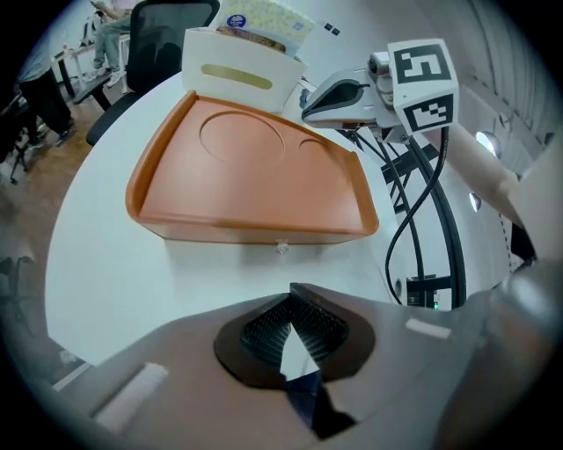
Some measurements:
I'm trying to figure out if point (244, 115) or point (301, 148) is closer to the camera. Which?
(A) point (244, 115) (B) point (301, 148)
(A)
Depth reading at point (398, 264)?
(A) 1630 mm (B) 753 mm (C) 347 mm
(C)
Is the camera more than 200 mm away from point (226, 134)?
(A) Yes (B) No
(B)
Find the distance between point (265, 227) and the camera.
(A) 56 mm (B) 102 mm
(B)
